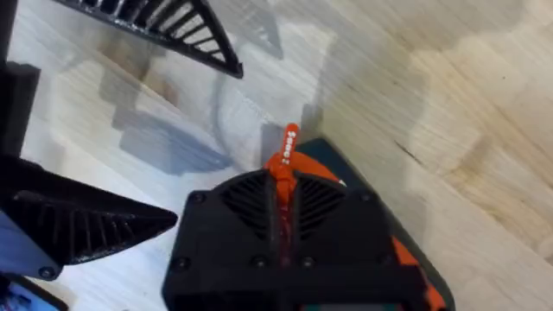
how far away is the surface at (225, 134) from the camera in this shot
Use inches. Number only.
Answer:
10.5
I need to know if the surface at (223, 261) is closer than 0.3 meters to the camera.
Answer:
yep
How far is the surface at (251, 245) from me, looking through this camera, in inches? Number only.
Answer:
5.3
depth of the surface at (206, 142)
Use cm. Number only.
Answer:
27.2
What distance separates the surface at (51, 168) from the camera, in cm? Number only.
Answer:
30.4
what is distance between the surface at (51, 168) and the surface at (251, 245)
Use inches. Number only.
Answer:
10.6
